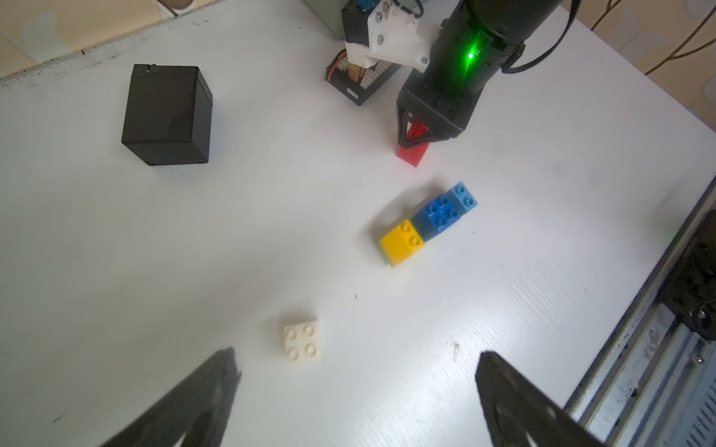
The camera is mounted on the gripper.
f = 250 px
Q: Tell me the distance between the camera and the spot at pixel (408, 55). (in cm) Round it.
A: It's roughly 24 cm from the lens.
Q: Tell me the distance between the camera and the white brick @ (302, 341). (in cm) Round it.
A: It's roughly 23 cm from the lens.
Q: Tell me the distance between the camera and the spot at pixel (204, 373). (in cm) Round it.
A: It's roughly 8 cm from the lens.
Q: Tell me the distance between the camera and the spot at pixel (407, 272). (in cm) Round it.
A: It's roughly 30 cm from the lens.
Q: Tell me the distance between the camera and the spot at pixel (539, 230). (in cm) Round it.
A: It's roughly 33 cm from the lens.
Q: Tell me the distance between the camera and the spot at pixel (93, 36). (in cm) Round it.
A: It's roughly 36 cm from the lens.
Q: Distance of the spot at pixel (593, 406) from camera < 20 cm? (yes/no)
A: no
